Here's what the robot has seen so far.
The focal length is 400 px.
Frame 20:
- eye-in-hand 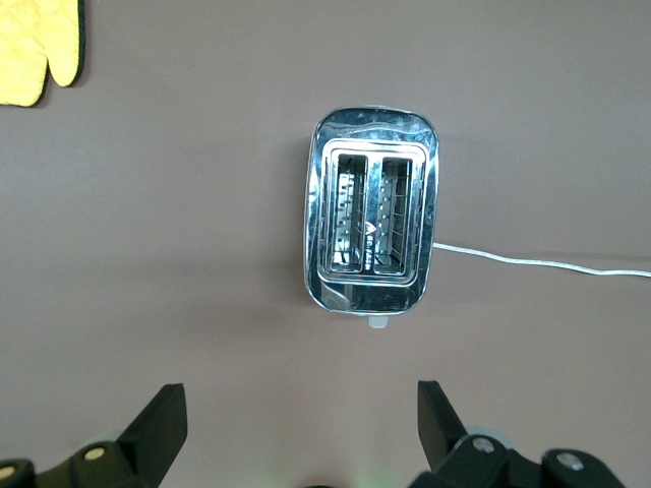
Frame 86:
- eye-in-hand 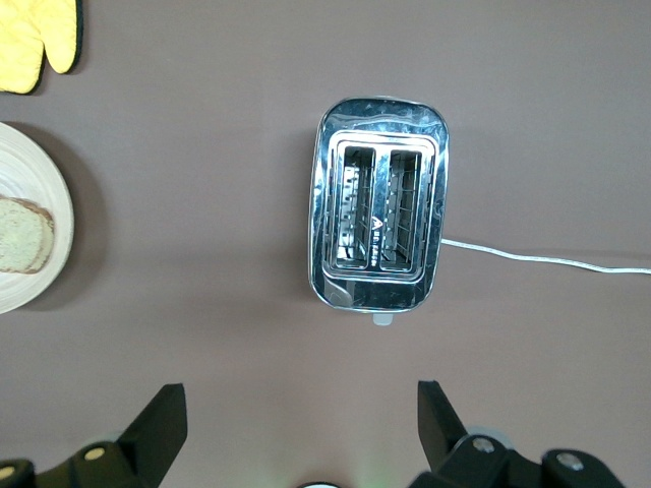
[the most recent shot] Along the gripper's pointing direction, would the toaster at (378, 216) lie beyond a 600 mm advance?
No.
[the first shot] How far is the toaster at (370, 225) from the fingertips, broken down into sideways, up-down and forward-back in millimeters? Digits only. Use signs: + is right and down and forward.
[65, -48, 313]
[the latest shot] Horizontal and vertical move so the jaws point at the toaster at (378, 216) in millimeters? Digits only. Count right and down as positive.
[72, -60]
